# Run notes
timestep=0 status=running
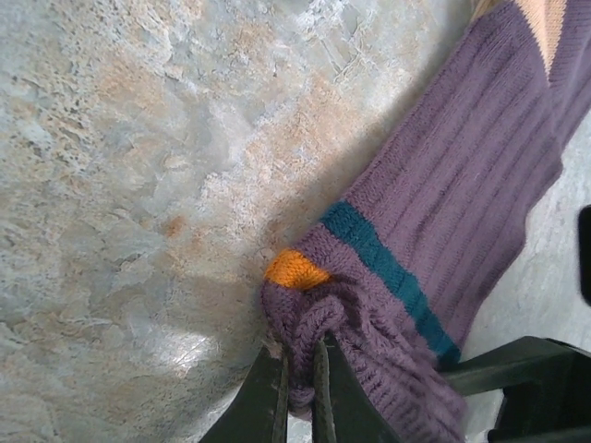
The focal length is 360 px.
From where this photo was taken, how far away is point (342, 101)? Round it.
10 centimetres
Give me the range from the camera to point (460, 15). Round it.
13 centimetres
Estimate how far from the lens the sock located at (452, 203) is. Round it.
13 centimetres
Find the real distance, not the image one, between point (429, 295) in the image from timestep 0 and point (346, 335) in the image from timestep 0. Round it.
5 centimetres
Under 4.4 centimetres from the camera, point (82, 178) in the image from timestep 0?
nope
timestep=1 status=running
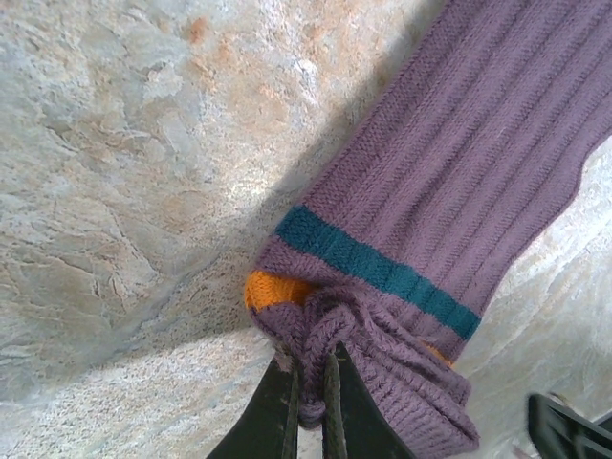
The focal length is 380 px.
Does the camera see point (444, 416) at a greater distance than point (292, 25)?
yep
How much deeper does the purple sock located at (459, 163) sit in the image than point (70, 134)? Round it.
4 centimetres
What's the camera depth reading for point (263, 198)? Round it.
10 centimetres
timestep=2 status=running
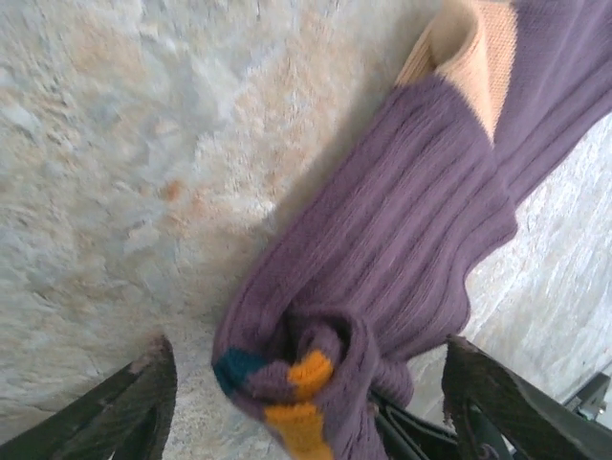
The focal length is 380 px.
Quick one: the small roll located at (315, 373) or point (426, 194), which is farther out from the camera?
point (426, 194)
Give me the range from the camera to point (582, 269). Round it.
28 centimetres
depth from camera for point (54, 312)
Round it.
8 centimetres
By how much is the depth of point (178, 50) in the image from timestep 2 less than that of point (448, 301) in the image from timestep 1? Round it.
5 centimetres
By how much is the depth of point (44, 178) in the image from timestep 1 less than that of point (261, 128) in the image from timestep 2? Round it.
2 centimetres
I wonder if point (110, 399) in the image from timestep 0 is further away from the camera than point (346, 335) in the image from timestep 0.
nope
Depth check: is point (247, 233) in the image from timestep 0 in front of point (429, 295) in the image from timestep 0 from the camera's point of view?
yep
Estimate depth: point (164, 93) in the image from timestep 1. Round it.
8 centimetres
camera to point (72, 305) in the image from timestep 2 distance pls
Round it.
8 centimetres
